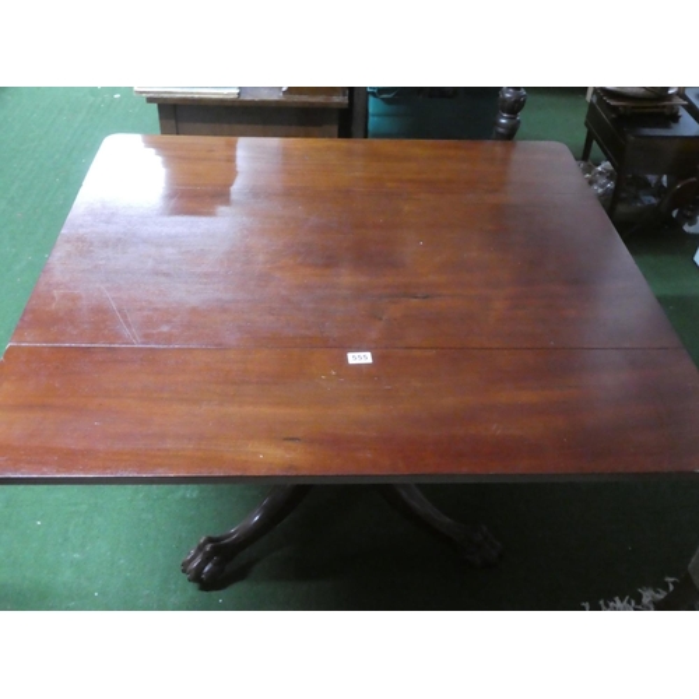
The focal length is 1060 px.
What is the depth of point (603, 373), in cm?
195.8
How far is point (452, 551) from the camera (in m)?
2.443
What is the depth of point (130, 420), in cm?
184.3
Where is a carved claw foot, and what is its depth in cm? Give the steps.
Location: (241, 536)
Endpoints: (188, 578), (309, 485)
Apparent size = sqrt((309 - 188)^2 + (578 - 485)^2) = 153 px
True size: about 34.0 cm
Distance = focal length * true size / apparent size = 1060 * 34.0 / 153 = 235.6 cm
